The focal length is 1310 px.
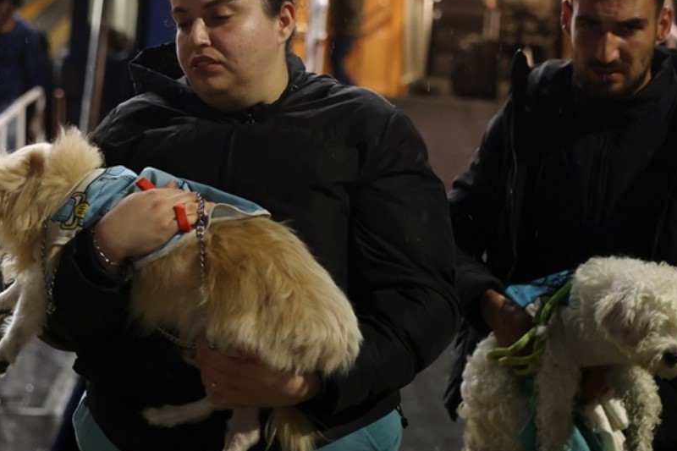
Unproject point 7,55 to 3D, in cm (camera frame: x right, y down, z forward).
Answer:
(-232, -119, 928)

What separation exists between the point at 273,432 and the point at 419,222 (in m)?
0.38

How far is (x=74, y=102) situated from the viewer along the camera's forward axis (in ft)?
12.6

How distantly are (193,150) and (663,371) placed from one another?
987 millimetres

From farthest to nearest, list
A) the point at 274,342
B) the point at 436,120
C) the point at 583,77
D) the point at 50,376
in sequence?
the point at 50,376 > the point at 436,120 > the point at 583,77 > the point at 274,342

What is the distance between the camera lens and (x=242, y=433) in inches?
77.3

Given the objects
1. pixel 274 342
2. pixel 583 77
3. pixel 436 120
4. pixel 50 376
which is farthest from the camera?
pixel 50 376

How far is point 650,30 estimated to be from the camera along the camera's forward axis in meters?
2.57

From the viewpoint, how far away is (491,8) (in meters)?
3.29

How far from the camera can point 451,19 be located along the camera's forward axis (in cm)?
329

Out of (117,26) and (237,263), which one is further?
(117,26)

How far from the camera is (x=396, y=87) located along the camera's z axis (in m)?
3.26

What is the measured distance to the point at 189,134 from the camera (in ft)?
6.74

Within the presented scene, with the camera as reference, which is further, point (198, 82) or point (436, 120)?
point (436, 120)

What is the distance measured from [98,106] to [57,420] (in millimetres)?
2316

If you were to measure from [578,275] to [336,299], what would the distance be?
0.74 meters

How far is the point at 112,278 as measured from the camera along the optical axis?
1.90m

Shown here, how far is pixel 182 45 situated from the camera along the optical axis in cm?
201

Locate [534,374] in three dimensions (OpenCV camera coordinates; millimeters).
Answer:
(395, 300, 2632)

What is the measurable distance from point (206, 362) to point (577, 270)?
869mm

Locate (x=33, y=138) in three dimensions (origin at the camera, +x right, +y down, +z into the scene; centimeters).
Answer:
(-230, -66, 1002)

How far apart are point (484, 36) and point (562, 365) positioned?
42.3 inches

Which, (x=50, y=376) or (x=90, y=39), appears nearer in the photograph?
(x=90, y=39)
